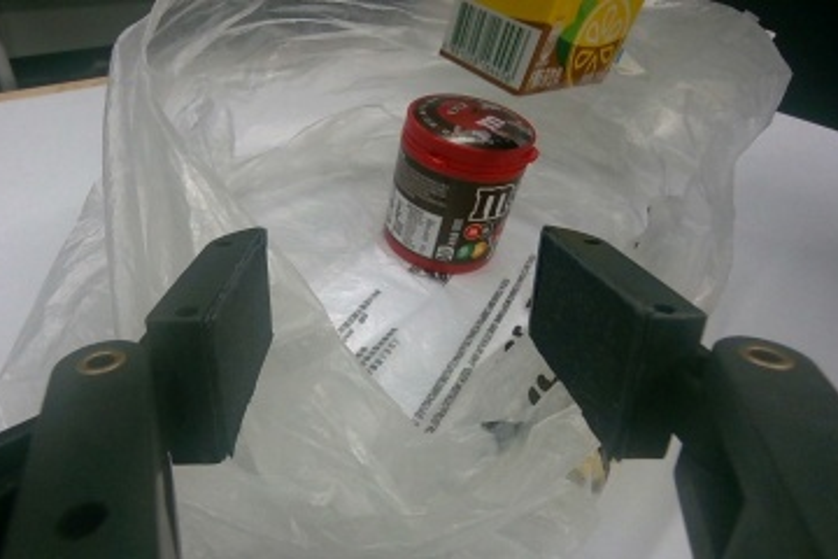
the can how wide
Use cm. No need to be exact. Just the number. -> 6
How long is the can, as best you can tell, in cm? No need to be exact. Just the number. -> 9
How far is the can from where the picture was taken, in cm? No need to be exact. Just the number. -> 24
